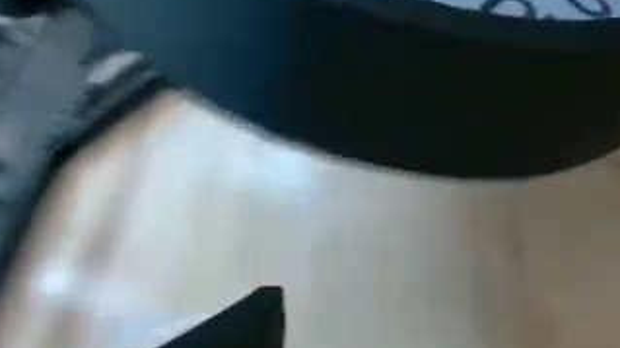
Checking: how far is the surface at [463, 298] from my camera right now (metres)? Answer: approximately 0.212 metres
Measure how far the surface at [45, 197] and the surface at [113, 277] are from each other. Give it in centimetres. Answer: approximately 22.7 centimetres
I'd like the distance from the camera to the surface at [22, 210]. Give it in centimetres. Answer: approximately 62.2 centimetres
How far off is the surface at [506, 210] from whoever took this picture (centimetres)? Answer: approximately 22.3 centimetres
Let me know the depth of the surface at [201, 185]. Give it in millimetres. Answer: approximately 406 millimetres
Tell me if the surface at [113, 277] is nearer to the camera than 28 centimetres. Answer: nope
